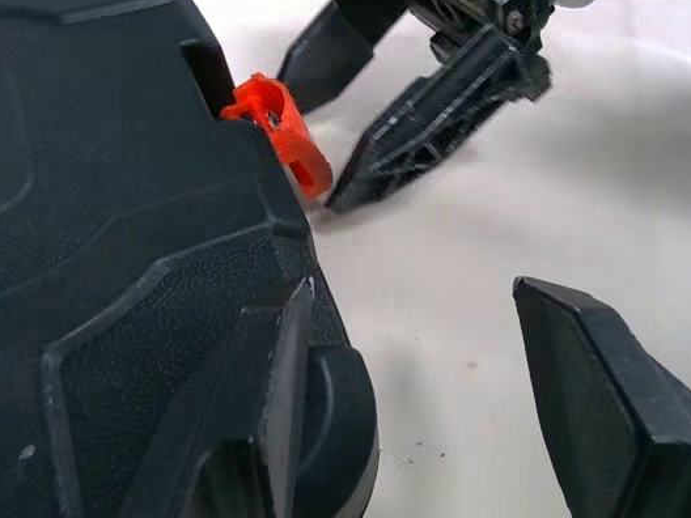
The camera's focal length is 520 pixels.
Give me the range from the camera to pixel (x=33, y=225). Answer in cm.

11 cm.

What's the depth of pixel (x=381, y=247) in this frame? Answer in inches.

7 in.

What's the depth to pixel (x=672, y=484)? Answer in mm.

59 mm.

